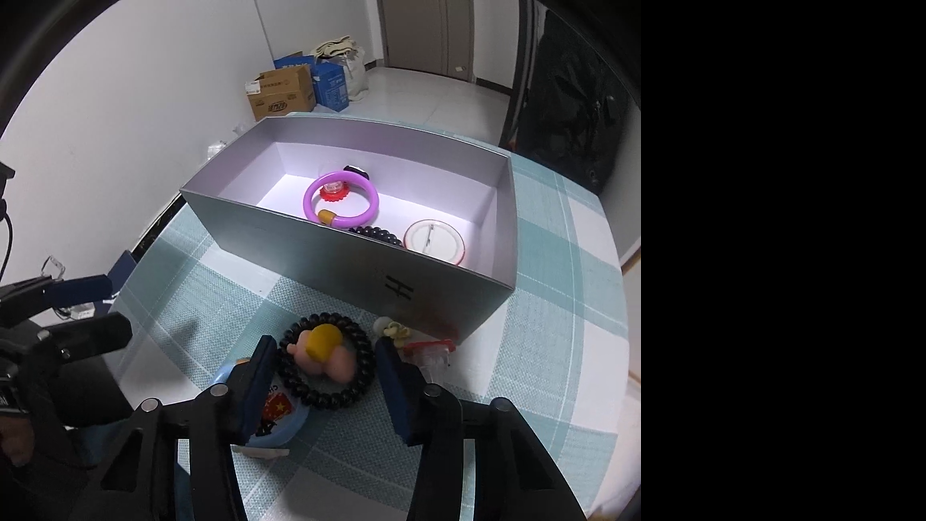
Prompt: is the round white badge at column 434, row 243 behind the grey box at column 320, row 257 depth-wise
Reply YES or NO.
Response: YES

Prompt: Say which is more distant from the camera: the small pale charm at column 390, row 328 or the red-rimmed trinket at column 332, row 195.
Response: red-rimmed trinket

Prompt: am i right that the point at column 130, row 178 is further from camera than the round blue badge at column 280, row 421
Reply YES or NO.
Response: YES

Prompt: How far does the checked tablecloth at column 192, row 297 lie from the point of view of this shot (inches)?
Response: 6.3

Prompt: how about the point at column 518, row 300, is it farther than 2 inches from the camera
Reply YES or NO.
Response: YES

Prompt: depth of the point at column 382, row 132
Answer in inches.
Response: 5.4

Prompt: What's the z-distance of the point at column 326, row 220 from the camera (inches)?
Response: 6.1

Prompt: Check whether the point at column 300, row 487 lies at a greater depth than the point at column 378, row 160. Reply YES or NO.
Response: NO

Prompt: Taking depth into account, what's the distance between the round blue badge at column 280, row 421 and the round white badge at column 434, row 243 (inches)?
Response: 5.5

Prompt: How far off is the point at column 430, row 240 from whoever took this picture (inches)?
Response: 6.0

